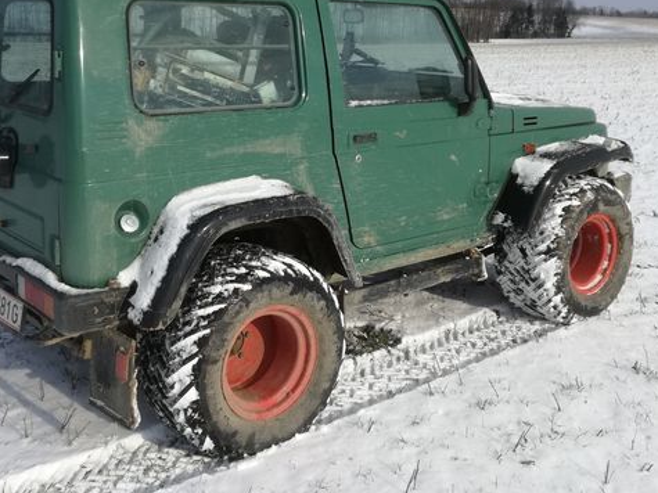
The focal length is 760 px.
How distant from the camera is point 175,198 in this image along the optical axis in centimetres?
311

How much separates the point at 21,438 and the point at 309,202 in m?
1.66

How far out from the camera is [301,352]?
3.52 meters

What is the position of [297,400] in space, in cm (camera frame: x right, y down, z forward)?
(-14, 70, 352)

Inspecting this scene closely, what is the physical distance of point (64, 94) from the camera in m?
2.83

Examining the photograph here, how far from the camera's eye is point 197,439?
323 centimetres

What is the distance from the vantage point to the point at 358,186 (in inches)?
145

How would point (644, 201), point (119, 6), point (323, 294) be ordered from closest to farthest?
1. point (119, 6)
2. point (323, 294)
3. point (644, 201)

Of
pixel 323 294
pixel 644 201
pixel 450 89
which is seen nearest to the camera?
pixel 323 294

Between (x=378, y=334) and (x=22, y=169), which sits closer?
(x=22, y=169)

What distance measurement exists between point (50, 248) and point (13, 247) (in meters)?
0.42

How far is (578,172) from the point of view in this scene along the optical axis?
4648 mm

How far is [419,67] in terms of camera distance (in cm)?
399

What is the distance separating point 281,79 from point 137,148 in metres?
0.79

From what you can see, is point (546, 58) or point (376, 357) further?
point (546, 58)

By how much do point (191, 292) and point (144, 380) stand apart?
17.2 inches

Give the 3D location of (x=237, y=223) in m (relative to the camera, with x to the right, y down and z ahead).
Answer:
(-0.37, -0.09, 3.08)

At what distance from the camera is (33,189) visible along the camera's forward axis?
3.11 metres

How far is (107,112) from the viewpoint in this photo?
2.87 metres

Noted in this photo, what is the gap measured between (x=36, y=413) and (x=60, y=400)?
137 mm

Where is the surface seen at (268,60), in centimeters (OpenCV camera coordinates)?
(-27, -83, 337)

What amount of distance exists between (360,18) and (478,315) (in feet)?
6.72
